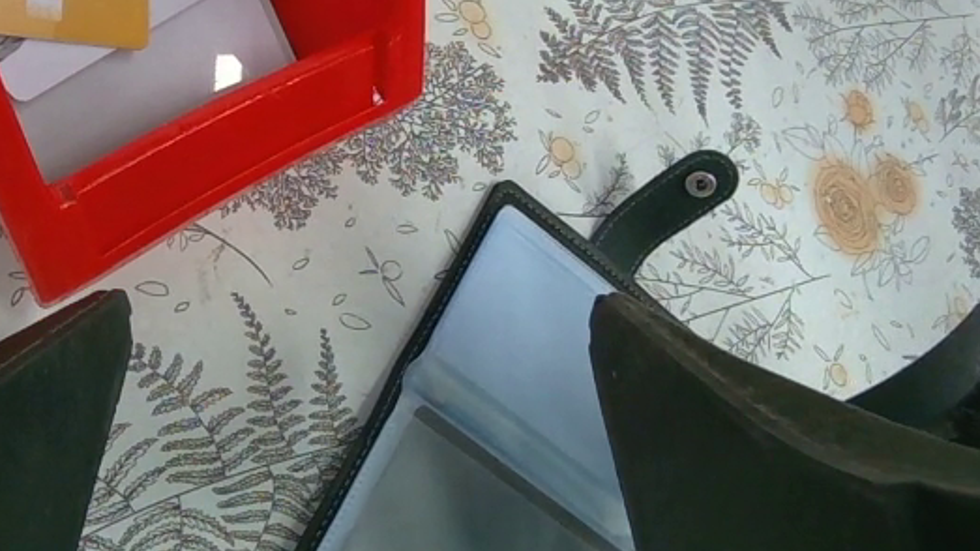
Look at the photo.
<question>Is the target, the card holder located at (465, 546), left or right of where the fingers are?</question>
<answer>From the hand's current position, the card holder located at (465, 546) is to the right.</answer>
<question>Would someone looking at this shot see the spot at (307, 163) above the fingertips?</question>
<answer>Yes.</answer>
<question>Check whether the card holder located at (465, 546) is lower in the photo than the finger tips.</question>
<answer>Yes.</answer>
